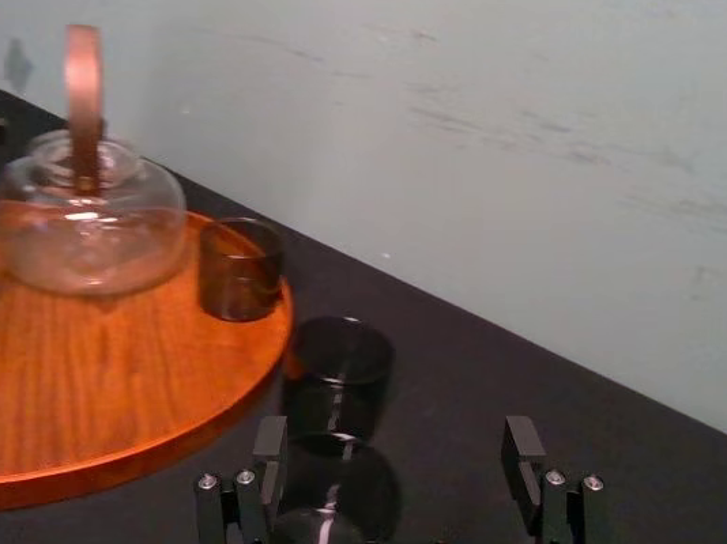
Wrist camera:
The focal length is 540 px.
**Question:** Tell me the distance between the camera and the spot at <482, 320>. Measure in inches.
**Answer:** 19.1 inches

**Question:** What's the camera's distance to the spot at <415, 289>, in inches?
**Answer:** 20.2 inches

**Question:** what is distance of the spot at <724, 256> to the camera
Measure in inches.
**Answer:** 15.2 inches

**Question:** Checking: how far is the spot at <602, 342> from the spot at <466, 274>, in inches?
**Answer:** 5.2 inches

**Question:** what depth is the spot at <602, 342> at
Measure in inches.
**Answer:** 17.8 inches

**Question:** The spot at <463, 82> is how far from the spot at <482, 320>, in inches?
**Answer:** 8.2 inches

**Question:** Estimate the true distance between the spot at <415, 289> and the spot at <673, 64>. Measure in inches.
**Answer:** 10.8 inches

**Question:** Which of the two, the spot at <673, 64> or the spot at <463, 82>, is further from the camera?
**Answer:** the spot at <463, 82>

